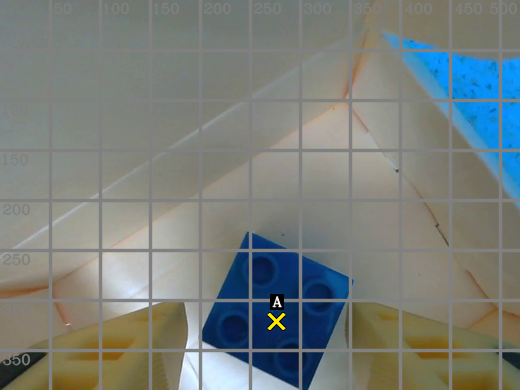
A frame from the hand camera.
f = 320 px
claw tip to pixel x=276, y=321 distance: 0.4in
